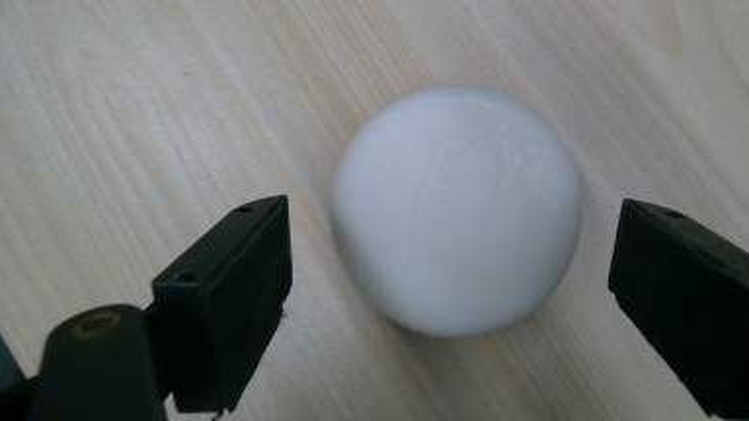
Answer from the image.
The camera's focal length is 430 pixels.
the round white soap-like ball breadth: 6.2 centimeters
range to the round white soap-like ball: 10.4 centimeters
